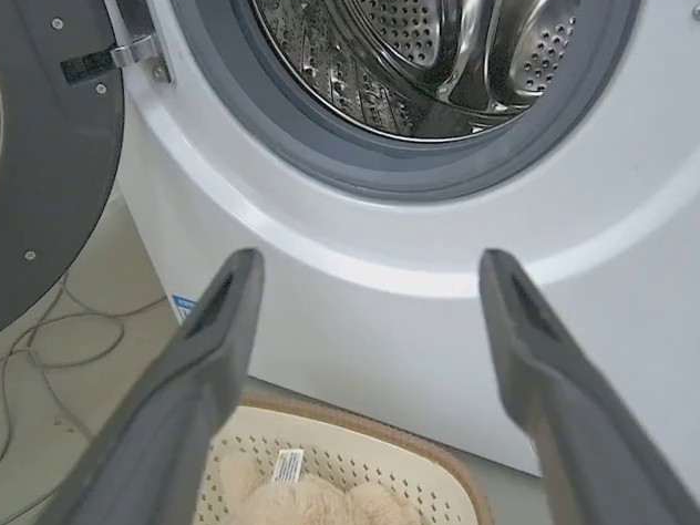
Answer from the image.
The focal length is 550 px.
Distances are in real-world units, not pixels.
Quick check: how far is pixel x=696, y=352 from pixel x=688, y=58? Round it.
around 8 inches
Quick check: how far is pixel x=336, y=73 from pixel x=167, y=95? Round it.
around 12 inches
Quick check: how far is pixel x=226, y=469 from pixel x=523, y=171? Round it.
around 14 inches
